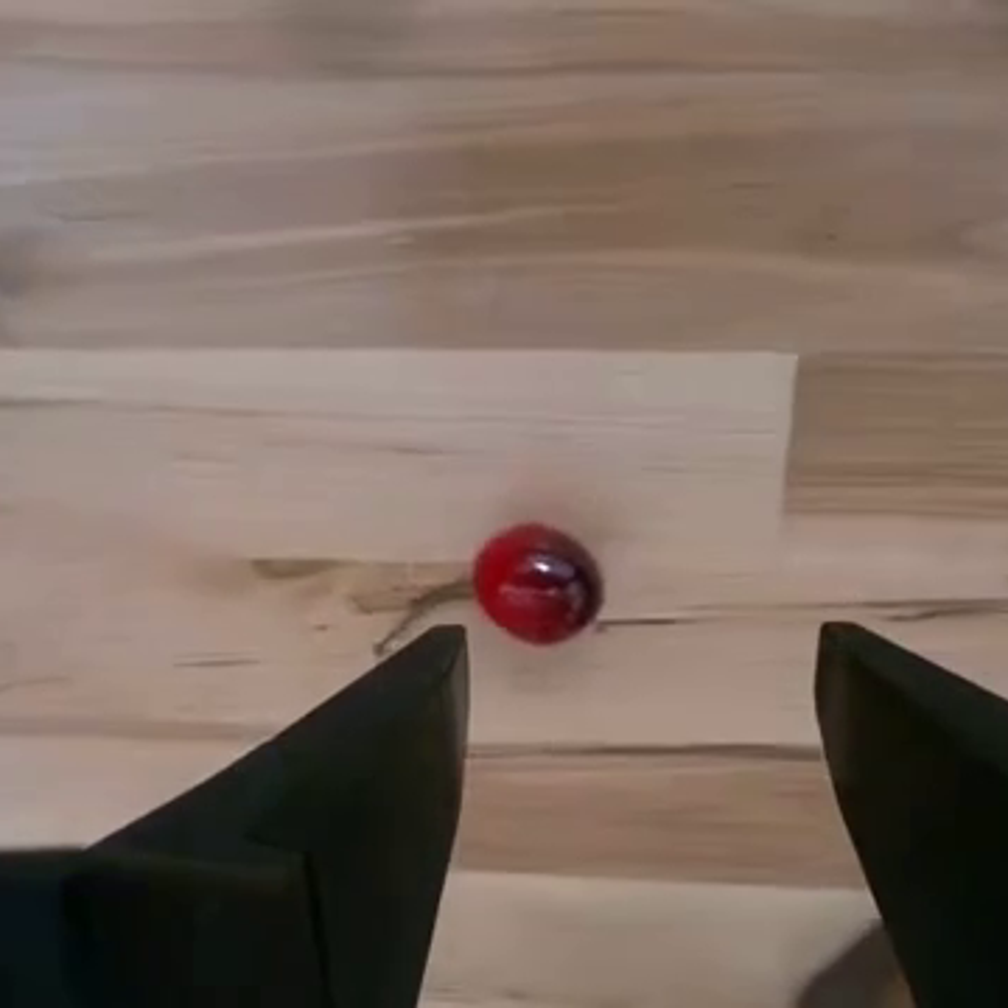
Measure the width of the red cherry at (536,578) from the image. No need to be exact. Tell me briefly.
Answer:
Somewhere near 0.02 m.
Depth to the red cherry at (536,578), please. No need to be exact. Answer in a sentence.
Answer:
That's 0.16 m.
